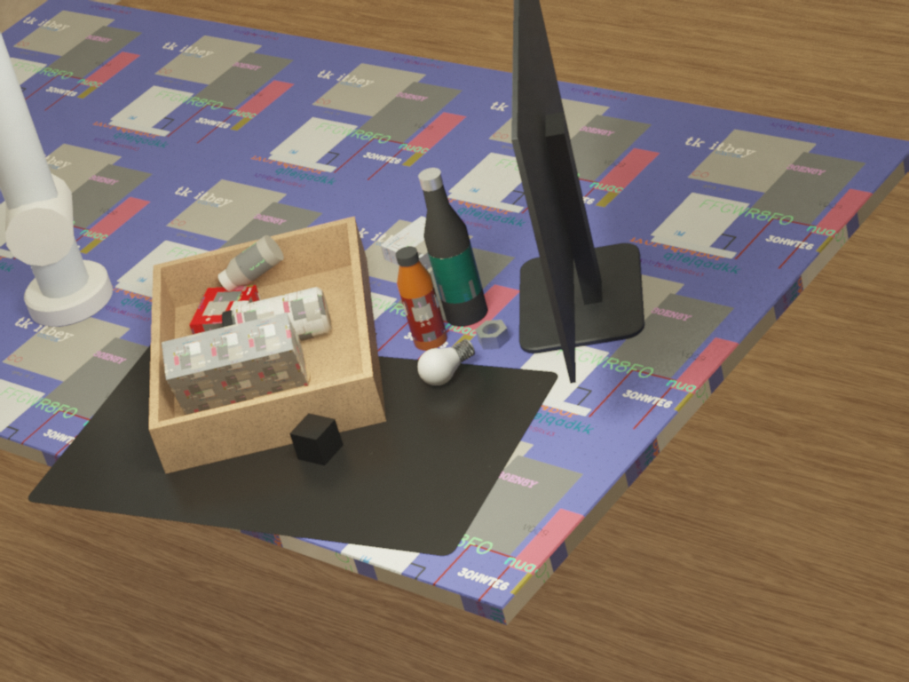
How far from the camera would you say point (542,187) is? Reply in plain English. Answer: About 2.86 meters.
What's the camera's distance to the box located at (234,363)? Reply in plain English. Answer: It's 3.06 meters away.
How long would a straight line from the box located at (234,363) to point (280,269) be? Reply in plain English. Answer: About 0.32 meters, straight-line.
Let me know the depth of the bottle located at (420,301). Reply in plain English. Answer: 3.10 meters or so.
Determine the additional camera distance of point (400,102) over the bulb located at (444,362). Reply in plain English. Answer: Close to 0.67 meters.
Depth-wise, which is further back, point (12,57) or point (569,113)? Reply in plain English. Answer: Point (12,57) is the farther one.
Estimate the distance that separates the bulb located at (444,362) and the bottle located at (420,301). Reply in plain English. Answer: They're about 0.10 meters apart.
